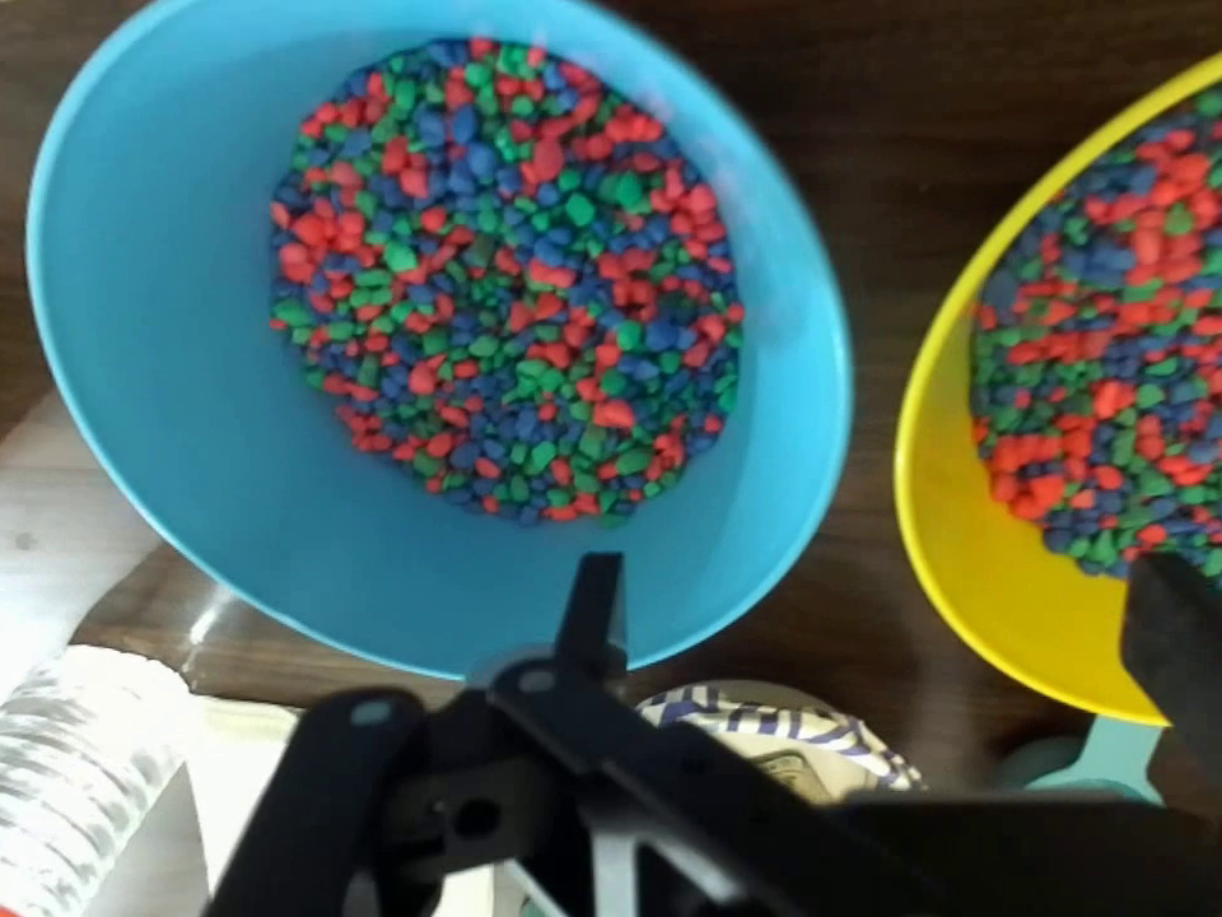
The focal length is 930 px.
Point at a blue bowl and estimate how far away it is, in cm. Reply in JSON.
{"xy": [411, 581], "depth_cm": 26.0}
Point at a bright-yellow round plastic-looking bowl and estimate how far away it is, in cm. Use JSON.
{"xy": [1034, 613], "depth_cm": 24.7}
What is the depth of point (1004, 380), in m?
0.237
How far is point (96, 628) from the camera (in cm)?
34.9
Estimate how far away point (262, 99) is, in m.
0.206
